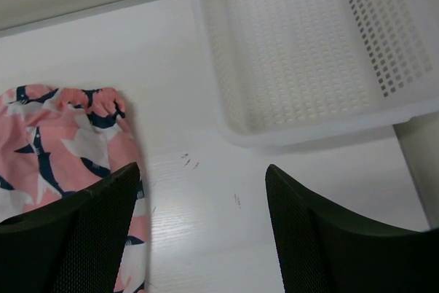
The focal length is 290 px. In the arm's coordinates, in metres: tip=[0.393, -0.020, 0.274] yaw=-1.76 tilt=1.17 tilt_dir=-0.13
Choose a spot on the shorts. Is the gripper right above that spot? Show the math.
Shorts: pixel (46, 143)
Going straight down, the gripper lands at: (234, 202)
Gap right in the picture ≈ -0.252 m
Gap up in the picture ≈ 0.075 m
Picture right, in the arm's axes = (cos(yaw), sin(yaw)) = (cos(-1.76), sin(-1.76)) = (-0.188, -0.982)
Picture up, in the arm's axes = (-sin(yaw), cos(yaw)) = (0.982, -0.188)
Move = gap right × picture right + gap up × picture up = -0.252 × (-0.188, -0.982) + 0.075 × (0.982, -0.188) = (0.121, 0.233) m
New position = tip + move = (0.393, -0.020) + (0.121, 0.233) = (0.514, 0.213) m
Length of the move = √(0.121² + 0.233²) = 0.263 m
Lined up (within 0.02 m)? 0.263 ≥ 0.02, so no
